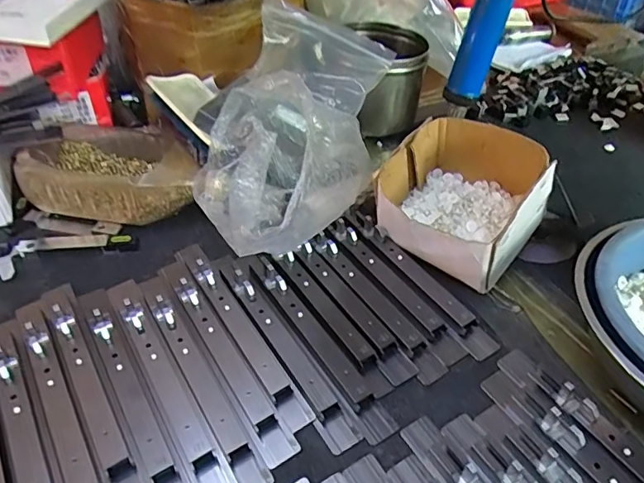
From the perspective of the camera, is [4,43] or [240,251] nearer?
[240,251]

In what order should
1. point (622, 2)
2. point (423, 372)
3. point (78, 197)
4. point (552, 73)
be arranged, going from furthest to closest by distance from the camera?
1. point (622, 2)
2. point (552, 73)
3. point (78, 197)
4. point (423, 372)

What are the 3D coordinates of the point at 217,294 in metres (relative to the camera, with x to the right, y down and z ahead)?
(-0.091, 0.046, 0.430)

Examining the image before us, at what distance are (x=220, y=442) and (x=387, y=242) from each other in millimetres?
241

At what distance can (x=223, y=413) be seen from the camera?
0.349 metres

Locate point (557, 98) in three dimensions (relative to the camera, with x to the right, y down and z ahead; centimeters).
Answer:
(33.5, -20.4, 70.1)

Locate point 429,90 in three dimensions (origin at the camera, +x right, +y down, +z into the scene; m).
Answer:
(0.158, -0.221, 0.724)

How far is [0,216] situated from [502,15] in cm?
56.2

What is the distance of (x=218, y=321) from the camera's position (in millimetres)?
408

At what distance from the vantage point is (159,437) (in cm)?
33.5

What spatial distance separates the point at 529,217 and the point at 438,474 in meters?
0.241

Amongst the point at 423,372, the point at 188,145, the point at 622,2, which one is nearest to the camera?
the point at 423,372

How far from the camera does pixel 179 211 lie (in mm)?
508

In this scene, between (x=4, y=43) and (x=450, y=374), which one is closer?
(x=450, y=374)

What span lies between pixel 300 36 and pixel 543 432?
467 mm

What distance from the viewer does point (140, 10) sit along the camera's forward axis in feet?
1.777

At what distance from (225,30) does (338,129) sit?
197mm

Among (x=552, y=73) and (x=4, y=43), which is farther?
(x=552, y=73)

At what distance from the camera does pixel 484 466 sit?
32.9 centimetres

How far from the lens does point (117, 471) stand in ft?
1.059

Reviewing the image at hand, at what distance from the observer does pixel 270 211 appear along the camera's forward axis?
490 millimetres

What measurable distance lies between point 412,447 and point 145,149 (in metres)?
0.424

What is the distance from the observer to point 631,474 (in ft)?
1.061
